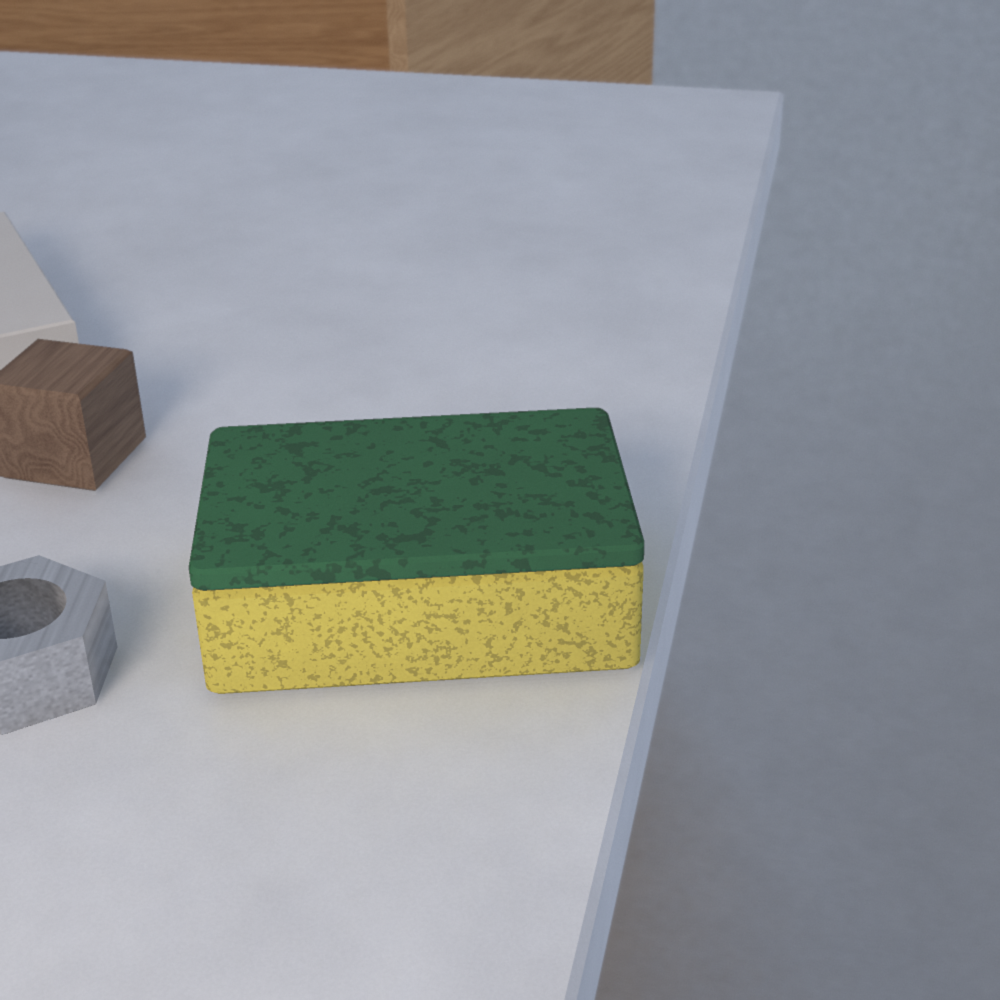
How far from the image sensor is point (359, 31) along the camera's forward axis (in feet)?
5.184

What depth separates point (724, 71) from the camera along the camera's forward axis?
379.0 cm

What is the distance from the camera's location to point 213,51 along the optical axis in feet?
5.213

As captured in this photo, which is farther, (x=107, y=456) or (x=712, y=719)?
(x=712, y=719)

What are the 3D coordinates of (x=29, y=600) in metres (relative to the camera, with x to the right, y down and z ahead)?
(-0.115, 0.025, 0.383)

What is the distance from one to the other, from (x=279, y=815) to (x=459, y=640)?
0.060 m

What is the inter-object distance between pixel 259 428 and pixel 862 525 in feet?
5.762

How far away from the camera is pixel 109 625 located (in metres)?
0.381

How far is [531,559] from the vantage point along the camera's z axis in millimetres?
357

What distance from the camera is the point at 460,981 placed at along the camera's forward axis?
0.978 ft

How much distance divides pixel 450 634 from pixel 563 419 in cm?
7.3

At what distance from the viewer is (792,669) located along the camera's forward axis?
1819 mm

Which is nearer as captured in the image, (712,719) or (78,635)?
(78,635)

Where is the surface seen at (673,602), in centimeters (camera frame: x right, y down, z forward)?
(4.7, 2.8, 42.4)

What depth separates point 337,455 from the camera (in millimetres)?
394

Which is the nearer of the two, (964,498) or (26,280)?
(26,280)

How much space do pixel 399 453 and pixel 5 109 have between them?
45.2 centimetres
